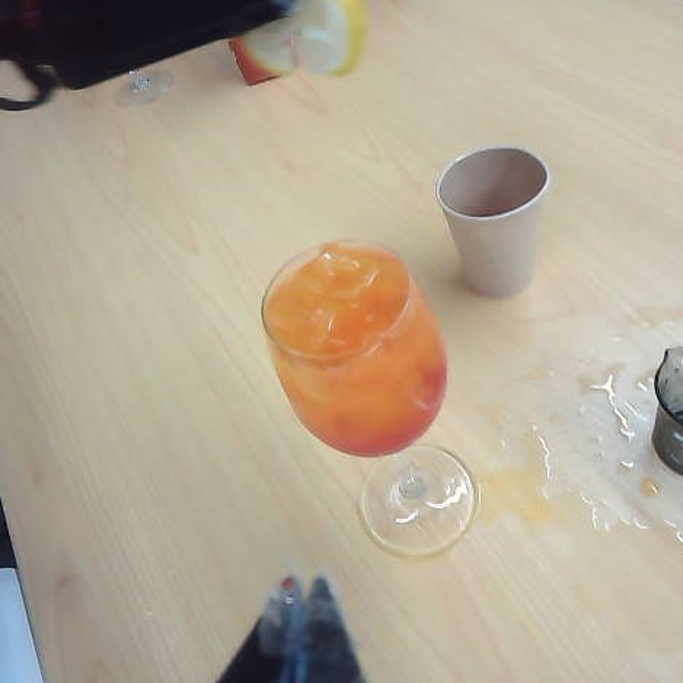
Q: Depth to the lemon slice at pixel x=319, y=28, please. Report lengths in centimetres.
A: 22.9cm
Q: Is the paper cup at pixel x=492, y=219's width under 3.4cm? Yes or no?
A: No
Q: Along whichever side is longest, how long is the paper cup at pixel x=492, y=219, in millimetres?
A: 105mm
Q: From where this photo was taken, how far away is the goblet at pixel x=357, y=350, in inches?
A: 10.0in
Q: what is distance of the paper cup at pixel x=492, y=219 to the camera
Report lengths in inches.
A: 17.0in
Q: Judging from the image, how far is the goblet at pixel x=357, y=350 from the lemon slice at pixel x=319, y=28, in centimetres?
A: 11.5cm
